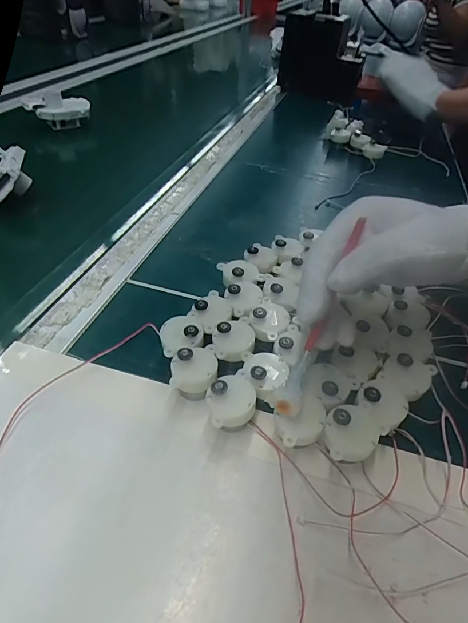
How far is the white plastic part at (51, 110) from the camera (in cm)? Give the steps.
Edges: (24, 99), (89, 118)
Physical span ≈ 11.2 cm
Span in pixels = √((89 − 24)² + (118 − 99)²) = 68 px
Focal length ≈ 380 px
Distance from the camera = focal length × physical span / span in pixels = 380 × 11.2 / 68 = 62.6 cm
